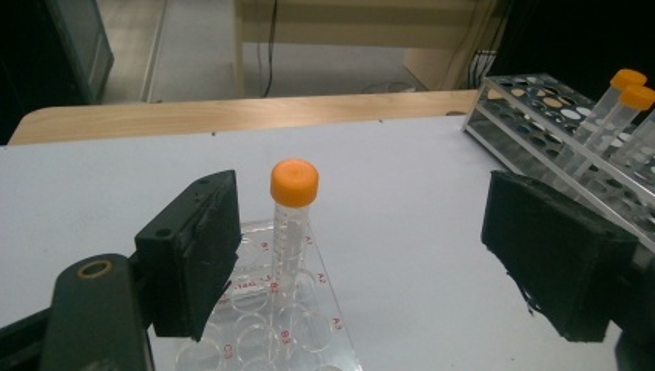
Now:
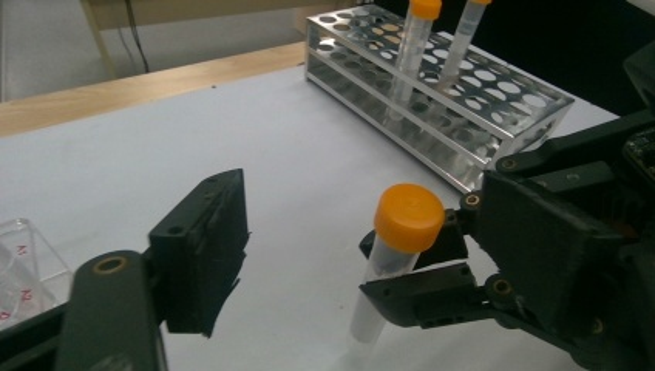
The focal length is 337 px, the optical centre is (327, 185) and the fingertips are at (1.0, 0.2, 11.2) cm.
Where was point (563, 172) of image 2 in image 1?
out of view
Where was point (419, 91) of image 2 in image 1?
[599, 171]
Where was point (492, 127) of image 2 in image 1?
out of view
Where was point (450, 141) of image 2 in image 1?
[629, 225]
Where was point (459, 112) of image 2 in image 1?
[643, 198]
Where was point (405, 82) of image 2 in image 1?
[587, 159]
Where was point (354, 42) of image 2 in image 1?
[532, 110]
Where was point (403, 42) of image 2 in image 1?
[590, 121]
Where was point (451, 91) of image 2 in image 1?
[633, 176]
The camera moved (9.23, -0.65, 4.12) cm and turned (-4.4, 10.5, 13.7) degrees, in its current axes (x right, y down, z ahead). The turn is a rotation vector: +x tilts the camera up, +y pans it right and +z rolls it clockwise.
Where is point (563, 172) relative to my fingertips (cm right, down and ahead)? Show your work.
Same point in image 1: out of view, so can't triangulate
Depth ≈ 11.7 cm
Right of the camera = (x - centre x) × depth / focal length = (563 - 327) × 11.7 / 337 = 8.2 cm
Down from the camera = (y - centre y) × depth / focal length = (172 - 185) × 11.7 / 337 = -0.5 cm
From the fingertips = (right, down, depth) - fingertips = (8.2, -0.5, 11.7) - (1.0, 0.2, 11.2) = (7.2, -0.7, 0.5) cm
Would closing now pinch that exact spot? no
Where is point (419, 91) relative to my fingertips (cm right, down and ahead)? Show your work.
Same point in image 1: (599, 171)
Lens distortion: small
Without the rotation = (599, 171) rotated by (4.4, -10.5, -13.7) degrees = (500, 97)
Shift in x = 500 - 419 = 81 px
Pixels from centre = 500 - 327 = 173 px
Depth = (focal length × move right - pixels from centre × move ahead) / shift = (337 × 9.23 - 173 × 4.12) / 81 = (3110.51 - 712.76) / 81 = 2397.75 / 81 = 29.6 cm
Right of the camera = (x - centre x) × depth / focal length = (419 - 327) × 29.6 / 337 = 8.1 cm
Down from the camera = (y - centre y) × depth / focal length = (91 - 185) × 29.6 / 337 = -8.3 cm
From the fingertips = (right, down, depth) - fingertips = (8.1, -8.3, 29.6) - (1.0, 0.2, 11.2) = (7.1, -8.5, 18.4) cm
Would closing now pinch that exact spot? no
